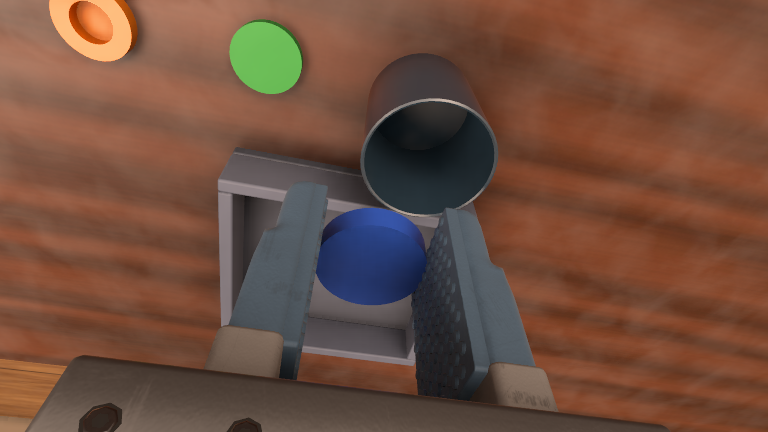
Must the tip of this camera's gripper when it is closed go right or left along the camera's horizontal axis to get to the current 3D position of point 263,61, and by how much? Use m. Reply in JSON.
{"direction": "left", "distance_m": 0.072}

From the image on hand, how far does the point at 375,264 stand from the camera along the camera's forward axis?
0.420 ft

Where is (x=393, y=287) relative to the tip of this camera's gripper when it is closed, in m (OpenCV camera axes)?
(0.006, 0.014, 0.003)

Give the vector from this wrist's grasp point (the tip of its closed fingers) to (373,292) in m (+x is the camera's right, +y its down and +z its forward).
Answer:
(0.000, 0.016, 0.005)

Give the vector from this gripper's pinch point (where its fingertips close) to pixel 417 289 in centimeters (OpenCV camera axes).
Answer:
(1.4, 1.5, 0.5)

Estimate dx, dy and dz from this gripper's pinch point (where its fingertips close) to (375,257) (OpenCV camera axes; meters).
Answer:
(0.001, 0.004, -0.005)

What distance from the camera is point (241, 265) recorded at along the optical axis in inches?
14.23

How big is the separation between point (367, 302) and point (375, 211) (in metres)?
0.033

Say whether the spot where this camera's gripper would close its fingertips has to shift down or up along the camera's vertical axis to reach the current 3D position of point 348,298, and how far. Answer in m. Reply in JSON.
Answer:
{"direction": "down", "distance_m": 0.018}

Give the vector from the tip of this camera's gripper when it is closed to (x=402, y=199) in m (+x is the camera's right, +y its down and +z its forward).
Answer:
(0.014, -0.019, 0.127)

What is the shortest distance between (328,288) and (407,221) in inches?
1.32

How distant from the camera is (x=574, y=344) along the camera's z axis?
458 mm

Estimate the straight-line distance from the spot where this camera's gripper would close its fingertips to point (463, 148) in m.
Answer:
0.167

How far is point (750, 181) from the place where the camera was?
1.075 ft

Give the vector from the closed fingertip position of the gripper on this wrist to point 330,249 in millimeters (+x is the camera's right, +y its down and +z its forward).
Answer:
(-13, 1, -7)

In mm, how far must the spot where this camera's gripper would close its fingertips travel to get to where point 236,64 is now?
191

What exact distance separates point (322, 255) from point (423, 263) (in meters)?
0.030

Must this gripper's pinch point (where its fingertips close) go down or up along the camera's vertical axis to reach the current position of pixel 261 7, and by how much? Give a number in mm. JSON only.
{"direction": "up", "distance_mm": 131}

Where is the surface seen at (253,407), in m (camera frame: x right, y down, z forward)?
(-0.018, 0.027, 0.059)

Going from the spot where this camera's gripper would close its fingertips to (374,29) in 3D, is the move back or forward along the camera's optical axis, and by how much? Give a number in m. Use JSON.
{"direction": "forward", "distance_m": 0.127}
